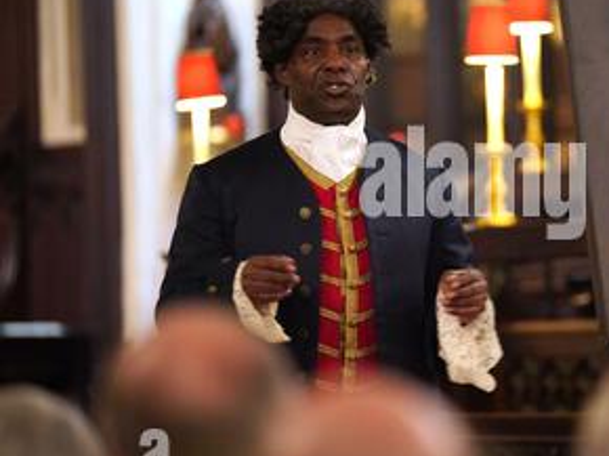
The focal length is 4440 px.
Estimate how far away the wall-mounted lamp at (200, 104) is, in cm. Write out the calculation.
Endpoints: (183, 51), (210, 157)
Actual span ≈ 32.3 cm
Apparent span = √((210 − 183)² + (157 − 51)²) = 109 px
Distance from the camera = focal length × actual span ÷ apparent span = 4440 × 32.3 ÷ 109 = 1315.7 cm
